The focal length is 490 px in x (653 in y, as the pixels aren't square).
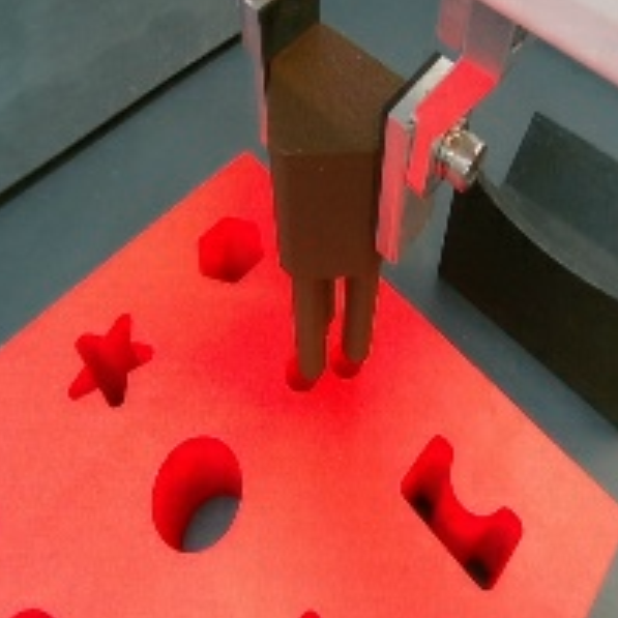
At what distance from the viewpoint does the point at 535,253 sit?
0.778 ft

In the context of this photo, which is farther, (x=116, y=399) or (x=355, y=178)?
(x=116, y=399)

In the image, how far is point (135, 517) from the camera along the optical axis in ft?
0.622

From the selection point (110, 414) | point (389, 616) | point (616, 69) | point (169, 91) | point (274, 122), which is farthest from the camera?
point (169, 91)

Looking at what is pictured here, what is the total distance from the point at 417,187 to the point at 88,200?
291 mm

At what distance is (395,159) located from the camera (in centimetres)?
11.3

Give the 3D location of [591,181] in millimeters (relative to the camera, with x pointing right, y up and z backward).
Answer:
(176, 60, -296)

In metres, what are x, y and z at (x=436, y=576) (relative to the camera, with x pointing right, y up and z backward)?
(0.046, -0.071, -0.176)

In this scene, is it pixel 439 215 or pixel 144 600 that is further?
pixel 439 215

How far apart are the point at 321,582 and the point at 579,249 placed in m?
0.225

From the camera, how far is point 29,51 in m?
0.339

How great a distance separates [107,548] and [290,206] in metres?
0.125

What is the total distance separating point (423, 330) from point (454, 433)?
39mm

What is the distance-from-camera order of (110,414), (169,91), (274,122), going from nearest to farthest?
1. (274,122)
2. (110,414)
3. (169,91)

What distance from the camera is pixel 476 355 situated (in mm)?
274

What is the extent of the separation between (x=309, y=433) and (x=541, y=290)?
0.442 ft

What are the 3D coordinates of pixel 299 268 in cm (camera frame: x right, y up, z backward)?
(-0.3, 0.9, -14.9)

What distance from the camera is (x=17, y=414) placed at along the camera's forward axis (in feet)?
0.693

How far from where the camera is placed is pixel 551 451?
195 mm

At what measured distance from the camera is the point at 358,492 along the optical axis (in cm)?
19.1

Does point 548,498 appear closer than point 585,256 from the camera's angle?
Yes

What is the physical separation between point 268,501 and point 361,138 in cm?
11.7

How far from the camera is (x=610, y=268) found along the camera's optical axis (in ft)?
0.948
